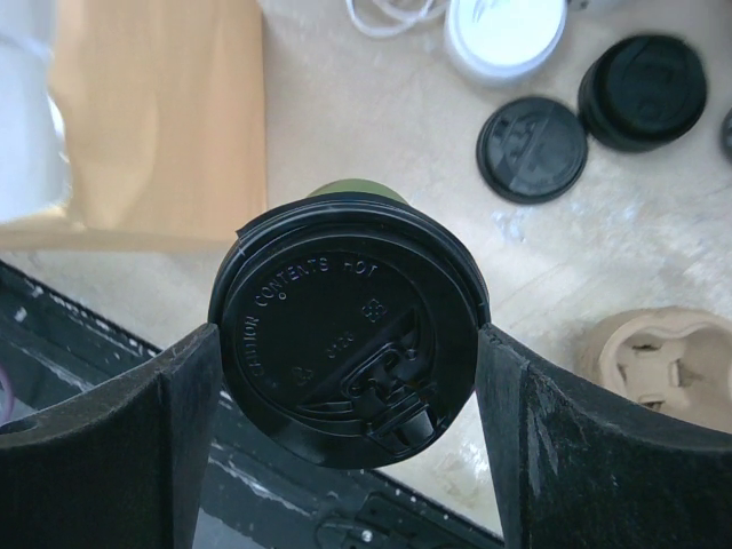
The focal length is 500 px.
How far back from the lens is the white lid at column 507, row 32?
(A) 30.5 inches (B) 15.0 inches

(B)

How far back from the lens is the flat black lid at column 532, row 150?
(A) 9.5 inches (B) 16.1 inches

(B)

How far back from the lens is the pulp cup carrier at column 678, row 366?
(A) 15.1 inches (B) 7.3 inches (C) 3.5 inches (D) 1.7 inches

(A)

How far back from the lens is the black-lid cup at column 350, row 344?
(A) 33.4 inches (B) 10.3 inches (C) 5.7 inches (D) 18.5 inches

(C)

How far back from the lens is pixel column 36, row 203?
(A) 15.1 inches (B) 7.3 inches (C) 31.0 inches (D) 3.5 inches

(B)

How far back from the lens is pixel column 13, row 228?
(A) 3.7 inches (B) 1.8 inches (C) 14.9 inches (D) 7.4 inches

(D)

